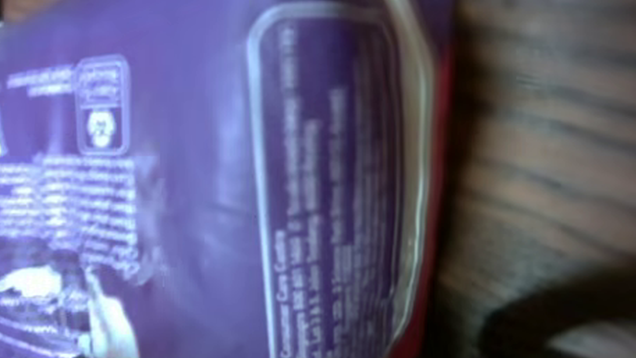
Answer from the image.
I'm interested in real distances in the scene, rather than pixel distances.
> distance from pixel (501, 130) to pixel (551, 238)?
~22 mm
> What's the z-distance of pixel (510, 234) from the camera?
~89 mm
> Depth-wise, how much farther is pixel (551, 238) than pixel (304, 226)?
~33 mm
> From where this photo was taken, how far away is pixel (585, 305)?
~85 mm
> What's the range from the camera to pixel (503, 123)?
~85 mm
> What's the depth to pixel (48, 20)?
~67 mm
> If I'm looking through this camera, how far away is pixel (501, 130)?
~86 mm
